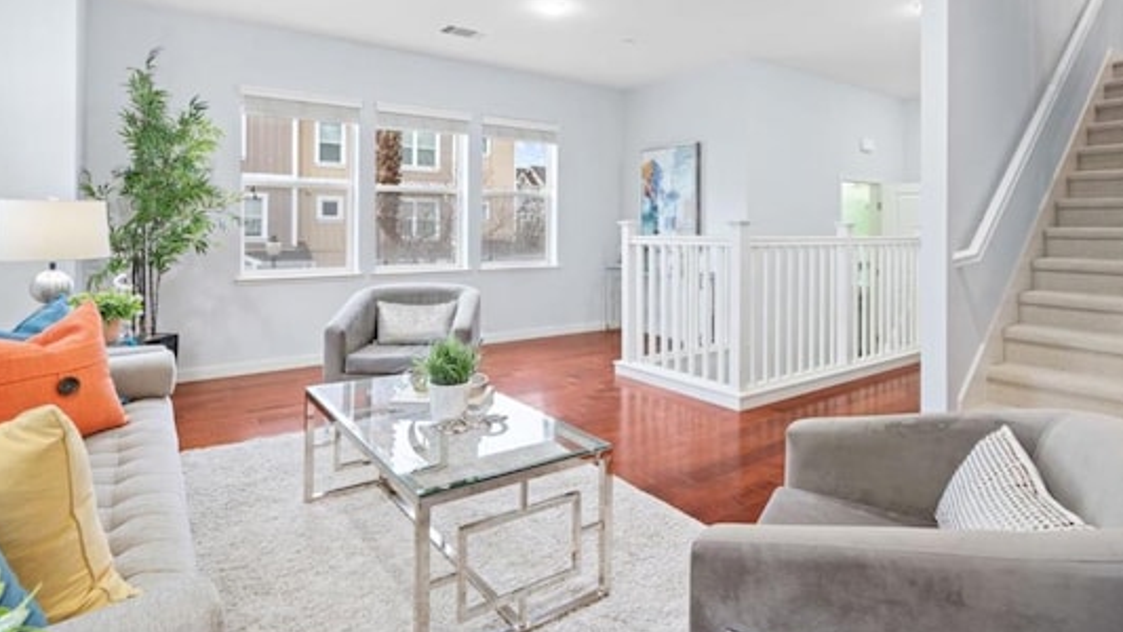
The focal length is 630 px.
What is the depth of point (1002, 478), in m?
1.29
